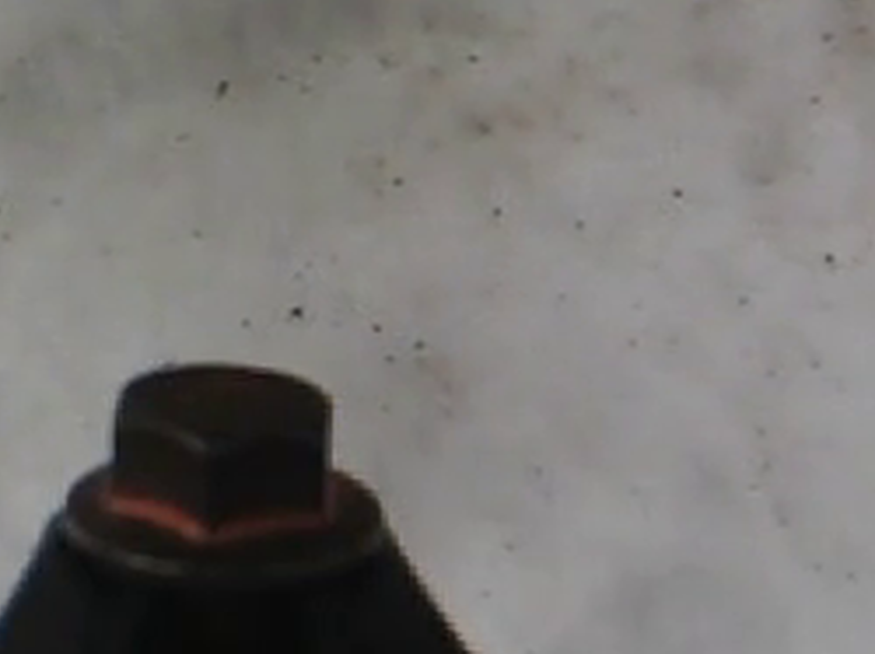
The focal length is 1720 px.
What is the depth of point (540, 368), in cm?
19.6
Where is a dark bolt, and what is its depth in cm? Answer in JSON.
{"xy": [218, 445], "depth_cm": 10.2}
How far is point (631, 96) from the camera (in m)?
0.196
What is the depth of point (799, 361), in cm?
19.5
